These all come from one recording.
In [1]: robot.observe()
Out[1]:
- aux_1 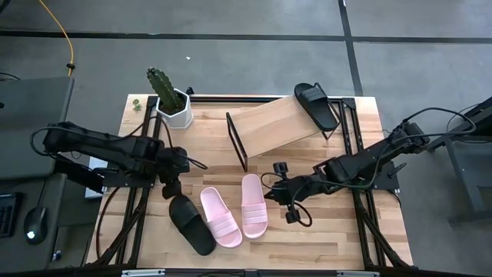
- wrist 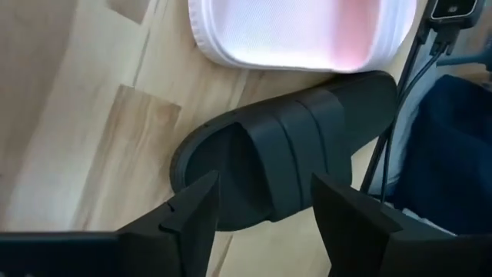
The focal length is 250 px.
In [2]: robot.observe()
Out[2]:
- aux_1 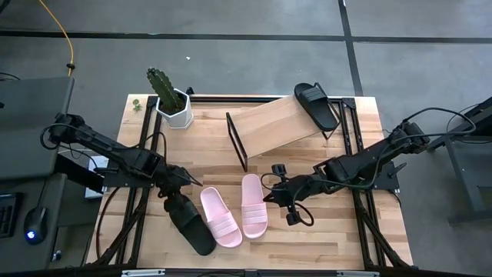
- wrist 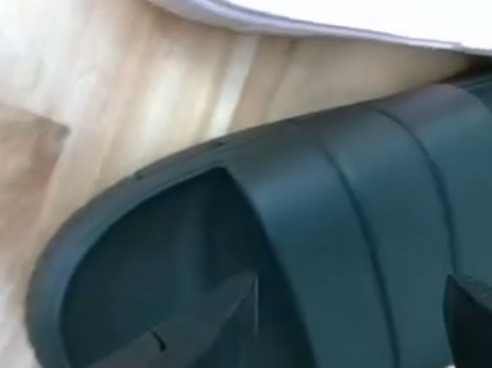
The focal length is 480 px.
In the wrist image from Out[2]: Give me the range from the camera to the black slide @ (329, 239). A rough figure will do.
0.14 metres
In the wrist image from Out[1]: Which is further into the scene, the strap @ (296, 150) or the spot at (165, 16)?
the strap @ (296, 150)
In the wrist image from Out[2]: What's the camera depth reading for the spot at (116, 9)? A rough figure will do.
0.15 metres
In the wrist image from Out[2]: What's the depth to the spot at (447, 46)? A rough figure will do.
0.18 metres
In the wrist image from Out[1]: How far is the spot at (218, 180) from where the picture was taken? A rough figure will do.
0.10 metres
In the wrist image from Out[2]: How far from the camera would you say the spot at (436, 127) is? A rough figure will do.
0.16 metres
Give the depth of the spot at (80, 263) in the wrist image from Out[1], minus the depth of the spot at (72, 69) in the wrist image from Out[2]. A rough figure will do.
-0.12 metres
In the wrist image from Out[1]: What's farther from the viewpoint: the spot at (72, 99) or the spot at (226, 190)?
the spot at (226, 190)
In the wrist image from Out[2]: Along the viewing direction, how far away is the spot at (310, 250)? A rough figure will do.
0.14 metres
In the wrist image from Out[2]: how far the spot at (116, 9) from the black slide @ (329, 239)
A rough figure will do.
0.09 metres
